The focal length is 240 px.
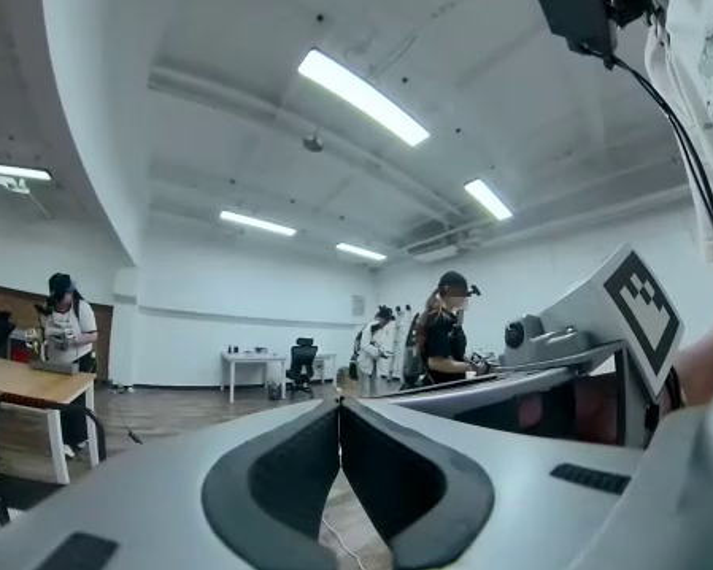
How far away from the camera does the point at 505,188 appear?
150.57 inches

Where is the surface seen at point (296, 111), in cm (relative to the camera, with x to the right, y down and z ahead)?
(-65.0, -198.1, 232.8)

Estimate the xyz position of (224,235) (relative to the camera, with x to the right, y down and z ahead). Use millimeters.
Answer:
(-2697, -1019, 4458)

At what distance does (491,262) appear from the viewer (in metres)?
4.656

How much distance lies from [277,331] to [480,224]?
4.598 meters

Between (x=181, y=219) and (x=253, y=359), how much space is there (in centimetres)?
288.9

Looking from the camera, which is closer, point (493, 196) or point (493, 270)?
point (493, 196)

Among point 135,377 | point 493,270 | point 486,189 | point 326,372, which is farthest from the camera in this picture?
point 326,372

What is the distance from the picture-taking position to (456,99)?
91.31 inches

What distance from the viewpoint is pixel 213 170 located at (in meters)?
3.035

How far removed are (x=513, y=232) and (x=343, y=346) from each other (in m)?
4.588

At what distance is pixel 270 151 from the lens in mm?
2860

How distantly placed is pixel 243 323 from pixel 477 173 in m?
5.094

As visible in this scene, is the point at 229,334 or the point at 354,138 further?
the point at 229,334

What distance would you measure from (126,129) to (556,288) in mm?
6257

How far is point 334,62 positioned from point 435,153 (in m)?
2.326

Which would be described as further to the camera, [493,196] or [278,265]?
[278,265]

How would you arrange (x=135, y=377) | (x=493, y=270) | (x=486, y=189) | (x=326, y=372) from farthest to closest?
1. (x=326, y=372)
2. (x=493, y=270)
3. (x=135, y=377)
4. (x=486, y=189)

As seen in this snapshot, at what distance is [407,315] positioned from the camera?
6.018 m

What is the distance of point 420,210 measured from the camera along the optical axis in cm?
444.6

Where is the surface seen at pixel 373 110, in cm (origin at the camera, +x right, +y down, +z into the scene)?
(16.2, -136.4, 164.2)

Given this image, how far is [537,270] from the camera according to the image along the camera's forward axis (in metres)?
3.961

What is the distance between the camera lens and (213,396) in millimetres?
3588
